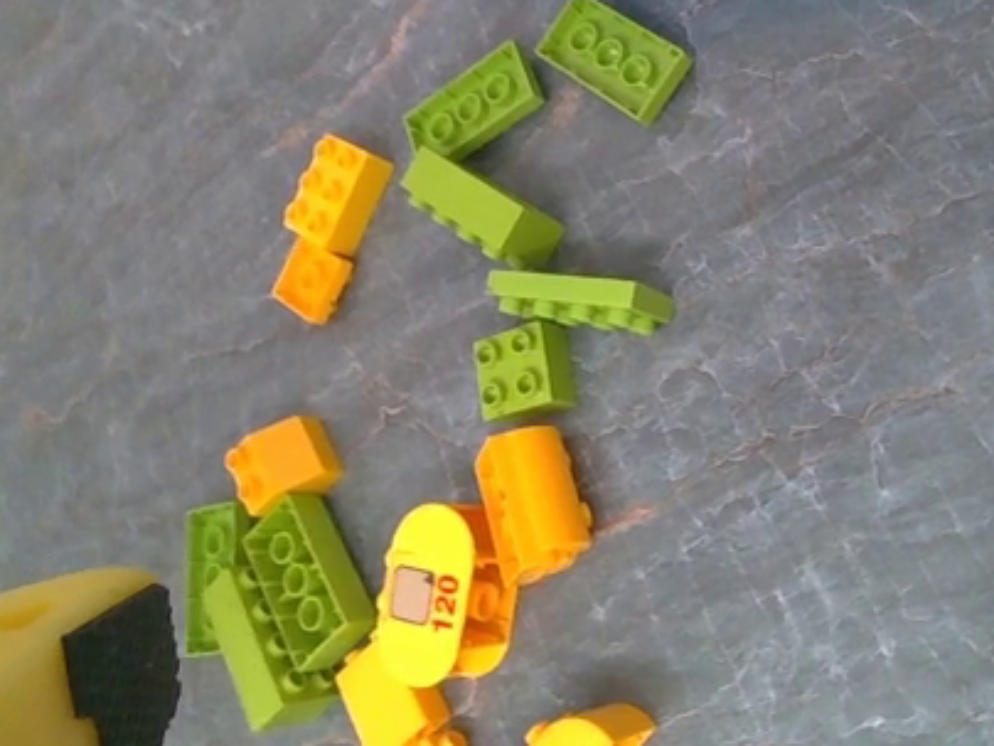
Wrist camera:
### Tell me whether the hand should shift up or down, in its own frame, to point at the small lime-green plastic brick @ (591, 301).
Down.

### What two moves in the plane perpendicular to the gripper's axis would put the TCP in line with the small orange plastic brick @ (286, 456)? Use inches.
5.1 inches left; 7.4 inches down.

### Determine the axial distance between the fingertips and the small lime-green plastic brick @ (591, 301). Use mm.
227 millimeters.

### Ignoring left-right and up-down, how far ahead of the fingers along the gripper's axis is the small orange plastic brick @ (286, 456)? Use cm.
26.3 centimeters.

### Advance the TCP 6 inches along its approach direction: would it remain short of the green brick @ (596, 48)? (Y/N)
Y.

